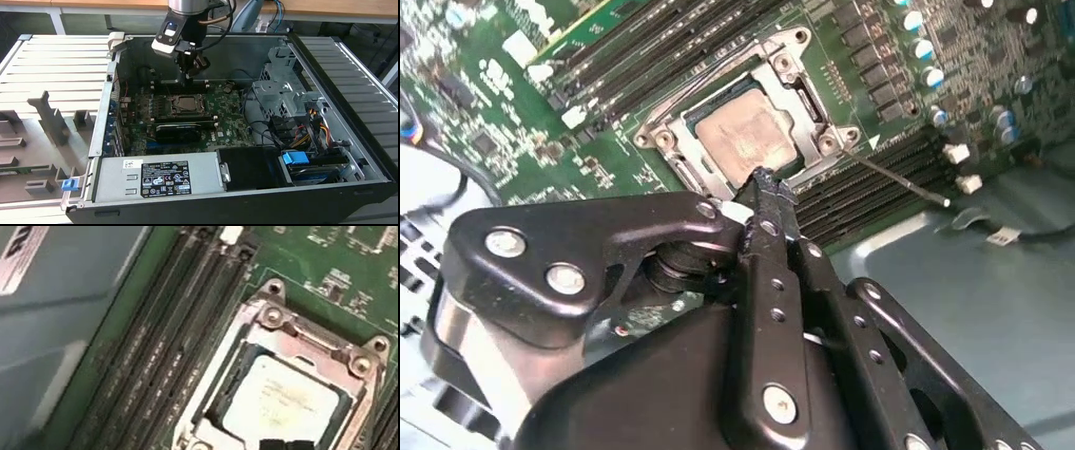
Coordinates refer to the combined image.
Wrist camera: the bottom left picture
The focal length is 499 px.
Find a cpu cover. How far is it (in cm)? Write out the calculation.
Location: (315, 335)
Opposite edges: (208, 368), (353, 446)
Size in pixels = √((353 - 208)² + (446 - 368)²) = 165 px
True size ≈ 7.7 cm
Depth = focal length × true size / size in pixels = 499 × 7.7 / 165 = 23.3 cm
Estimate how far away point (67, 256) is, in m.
0.15
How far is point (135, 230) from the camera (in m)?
0.21
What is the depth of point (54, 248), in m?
0.14
